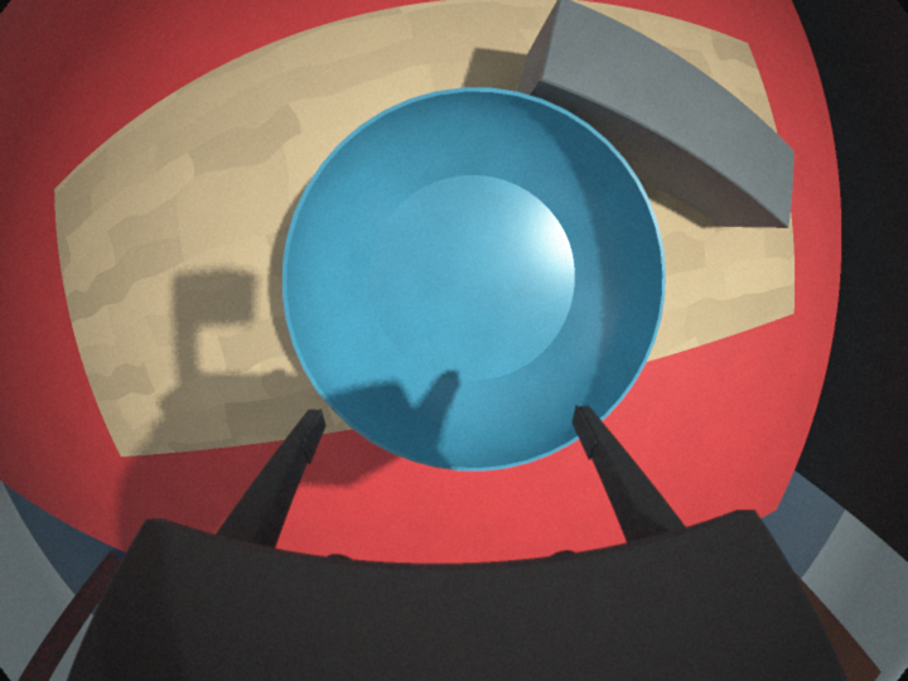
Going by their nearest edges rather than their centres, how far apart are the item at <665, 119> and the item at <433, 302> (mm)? ~4 millimetres.
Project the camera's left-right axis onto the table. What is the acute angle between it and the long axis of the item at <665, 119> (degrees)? ~14 degrees.
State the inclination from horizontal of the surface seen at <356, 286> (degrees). ~44 degrees.
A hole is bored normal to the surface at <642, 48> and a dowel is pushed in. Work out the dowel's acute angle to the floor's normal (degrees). ~0 degrees.
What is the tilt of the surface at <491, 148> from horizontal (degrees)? ~49 degrees.
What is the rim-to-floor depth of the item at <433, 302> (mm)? ~40 millimetres.
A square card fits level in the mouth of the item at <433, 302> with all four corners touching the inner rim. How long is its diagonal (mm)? ~149 millimetres.
